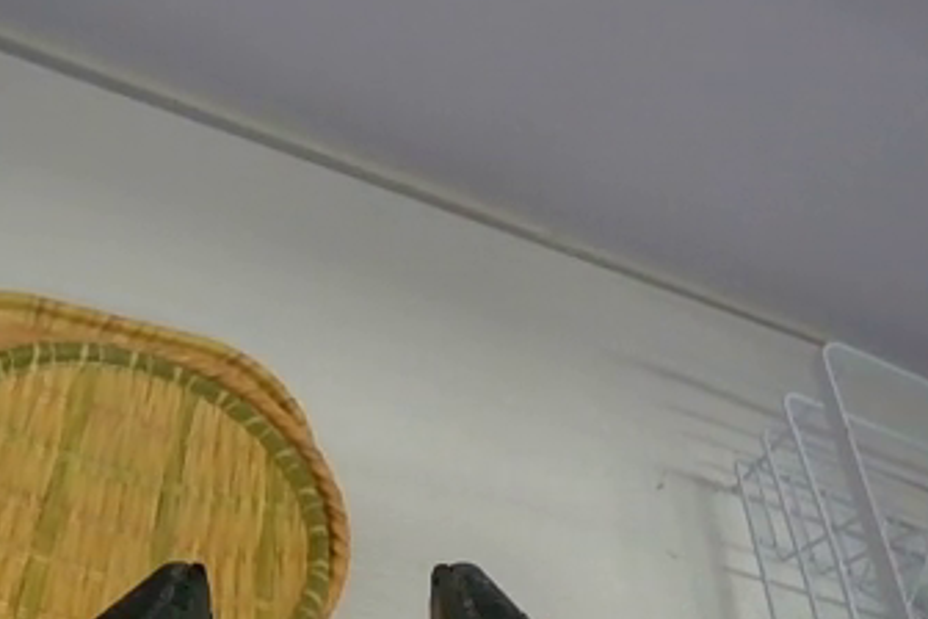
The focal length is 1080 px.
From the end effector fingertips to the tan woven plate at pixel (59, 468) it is 30.8 centimeters.
